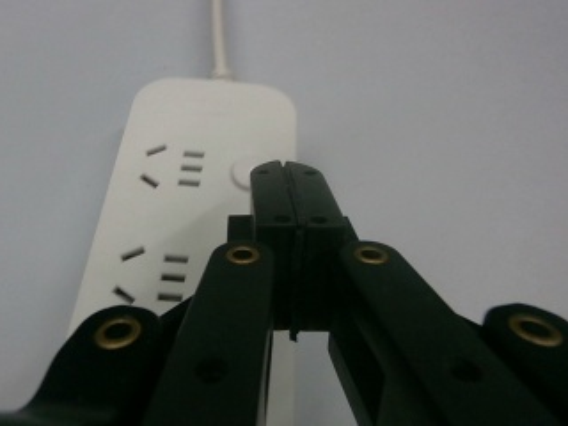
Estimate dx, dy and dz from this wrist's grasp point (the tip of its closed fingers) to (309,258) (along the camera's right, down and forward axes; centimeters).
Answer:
(0.4, 0.8, -2.8)

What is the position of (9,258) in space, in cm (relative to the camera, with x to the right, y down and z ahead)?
(-11.0, 1.8, 14.6)

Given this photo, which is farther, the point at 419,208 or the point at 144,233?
the point at 419,208

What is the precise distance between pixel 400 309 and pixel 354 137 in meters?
0.145

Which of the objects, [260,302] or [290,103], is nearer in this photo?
[260,302]

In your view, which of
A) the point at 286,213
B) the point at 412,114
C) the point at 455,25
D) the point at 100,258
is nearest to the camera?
the point at 286,213

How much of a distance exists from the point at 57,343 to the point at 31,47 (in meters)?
0.168

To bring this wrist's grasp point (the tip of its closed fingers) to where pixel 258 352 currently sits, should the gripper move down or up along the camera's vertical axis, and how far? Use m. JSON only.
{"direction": "down", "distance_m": 0.018}

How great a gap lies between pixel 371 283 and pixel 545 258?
145mm

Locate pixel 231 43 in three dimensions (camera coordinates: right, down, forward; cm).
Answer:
(-3.1, -9.9, 22.3)

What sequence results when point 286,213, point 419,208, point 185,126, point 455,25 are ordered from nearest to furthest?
point 286,213, point 185,126, point 419,208, point 455,25

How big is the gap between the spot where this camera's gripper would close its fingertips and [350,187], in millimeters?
79

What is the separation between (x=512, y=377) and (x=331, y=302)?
3.8 centimetres

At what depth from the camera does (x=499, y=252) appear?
0.576 ft

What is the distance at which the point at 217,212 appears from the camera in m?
0.135

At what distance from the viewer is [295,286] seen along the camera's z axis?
0.283 feet

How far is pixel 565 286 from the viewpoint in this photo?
172 millimetres

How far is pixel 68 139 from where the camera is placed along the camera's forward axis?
0.176 metres

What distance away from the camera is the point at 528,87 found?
0.754ft

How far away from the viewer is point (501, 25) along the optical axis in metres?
0.257

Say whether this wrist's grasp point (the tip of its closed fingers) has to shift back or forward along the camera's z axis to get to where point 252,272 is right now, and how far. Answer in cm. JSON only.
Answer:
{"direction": "back", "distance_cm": 4.0}

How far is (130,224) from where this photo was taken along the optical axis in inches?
5.08

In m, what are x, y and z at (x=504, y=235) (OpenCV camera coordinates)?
(0.099, 0.010, 0.180)

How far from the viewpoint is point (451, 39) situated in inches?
9.63

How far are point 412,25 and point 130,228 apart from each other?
0.710ft

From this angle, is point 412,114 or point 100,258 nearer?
point 100,258

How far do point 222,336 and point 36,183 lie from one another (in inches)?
5.88
